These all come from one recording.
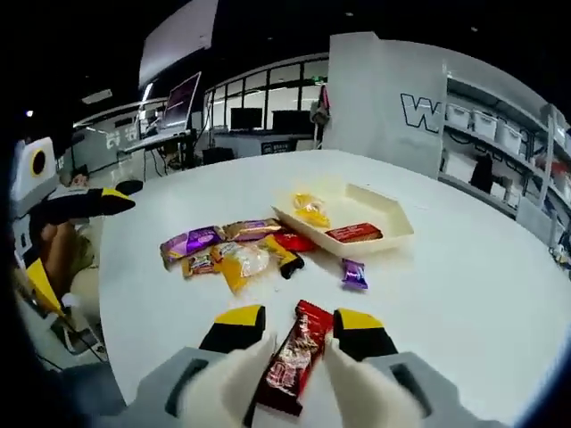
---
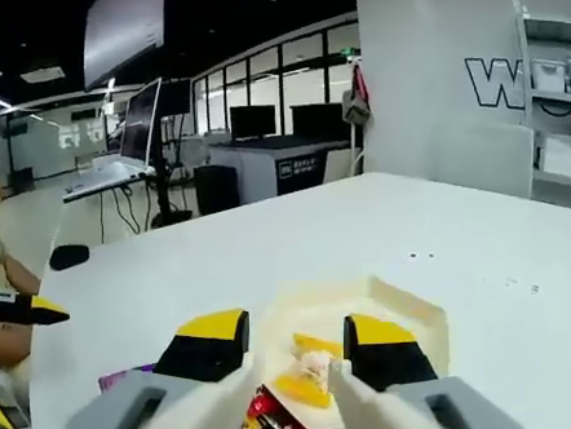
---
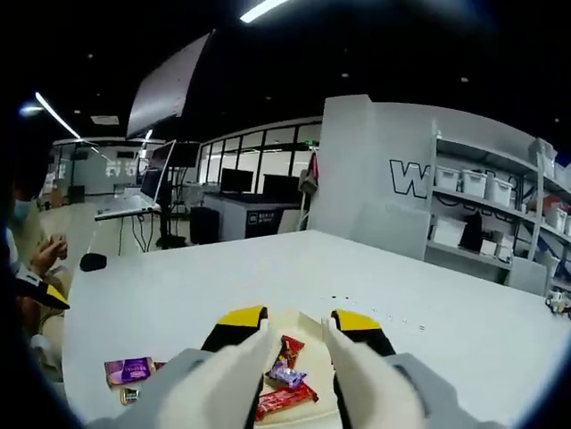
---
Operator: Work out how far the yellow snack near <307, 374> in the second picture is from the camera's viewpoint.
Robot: 21.2 cm.
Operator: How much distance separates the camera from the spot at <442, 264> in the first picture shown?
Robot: 20.9 cm.
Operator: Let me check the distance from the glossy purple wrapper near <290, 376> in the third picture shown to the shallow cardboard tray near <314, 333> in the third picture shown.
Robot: 10.8 cm.
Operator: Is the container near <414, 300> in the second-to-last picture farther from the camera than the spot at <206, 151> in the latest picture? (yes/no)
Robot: No.
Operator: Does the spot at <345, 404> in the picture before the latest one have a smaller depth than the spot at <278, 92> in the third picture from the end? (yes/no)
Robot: Yes.
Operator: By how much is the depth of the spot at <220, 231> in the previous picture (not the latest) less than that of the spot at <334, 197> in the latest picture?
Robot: 201.6 cm.
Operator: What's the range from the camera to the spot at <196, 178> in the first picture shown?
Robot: 45.9 cm.
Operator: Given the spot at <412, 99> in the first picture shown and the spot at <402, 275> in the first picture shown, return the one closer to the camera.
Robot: The spot at <402, 275> in the first picture shown.
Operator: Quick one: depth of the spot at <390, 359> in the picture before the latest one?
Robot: 7.2 cm.
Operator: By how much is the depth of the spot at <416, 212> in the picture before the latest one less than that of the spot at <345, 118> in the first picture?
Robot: 165.1 cm.
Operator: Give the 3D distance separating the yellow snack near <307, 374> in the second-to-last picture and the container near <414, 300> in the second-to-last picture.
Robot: 15.6 cm.
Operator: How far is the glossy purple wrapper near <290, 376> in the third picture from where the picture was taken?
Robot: 17.8 cm.
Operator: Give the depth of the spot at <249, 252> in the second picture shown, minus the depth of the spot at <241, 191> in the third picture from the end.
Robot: 11.7 cm.
